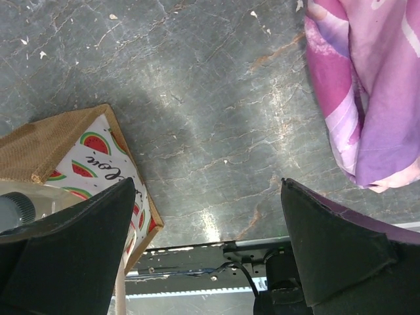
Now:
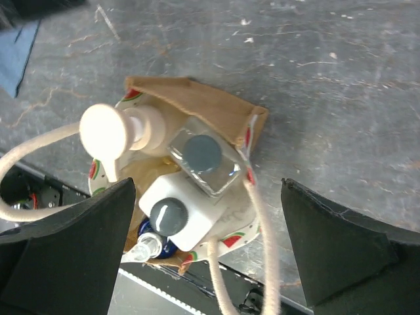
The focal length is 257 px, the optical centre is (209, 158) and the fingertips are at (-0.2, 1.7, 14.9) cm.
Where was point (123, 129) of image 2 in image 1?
out of view
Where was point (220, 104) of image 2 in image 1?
[54, 132]
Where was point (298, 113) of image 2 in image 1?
[132, 89]
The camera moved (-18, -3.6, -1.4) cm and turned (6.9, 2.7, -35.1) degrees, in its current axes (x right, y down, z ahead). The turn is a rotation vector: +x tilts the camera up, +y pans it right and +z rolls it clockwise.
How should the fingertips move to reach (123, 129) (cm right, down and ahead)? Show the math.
Match in image 1: out of view, so can't triangulate
Depth ≈ 20.2 cm
Right of the camera = (x - centre x) * depth / focal length = (123 - 209) * 20.2 / 257 = -6.8 cm
Down from the camera = (y - centre y) * depth / focal length = (129 - 158) * 20.2 / 257 = -2.3 cm
From the fingertips = (right, down, depth) - fingertips = (-6.8, -2.3, 20.2) - (-0.2, 1.7, 14.9) = (-6.6, -4.0, 5.3) cm
Between the fingers? no
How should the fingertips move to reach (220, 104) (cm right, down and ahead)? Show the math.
Match in image 1: (54, 132)
Lens distortion: small
Without the rotation = (54, 132) rotated by (-6.9, -2.7, 35.1) degrees = (77, 73)
Disparity in x = 77 - 220 = -143 px
Pixels from centre = 77 - 209 = -132 px
Depth = (focal length * move right - pixels from centre * move ahead) / disparity = (257 * (-18) - (-132) * (-1.4)) / (-143) = (-4626 - 184.8) / (-143) = -4810.8 / (-143) = 33.6 cm
Right of the camera = (x - centre x) * depth / focal length = (220 - 209) * 33.6 / 257 = 1.4 cm
Down from the camera = (y - centre y) * depth / focal length = (104 - 158) * 33.6 / 257 = -7.1 cm
From the fingertips = (right, down, depth) - fingertips = (1.4, -7.1, 33.6) - (-0.2, 1.7, 14.9) = (1.6, -8.8, 18.7) cm
Between the fingers? no
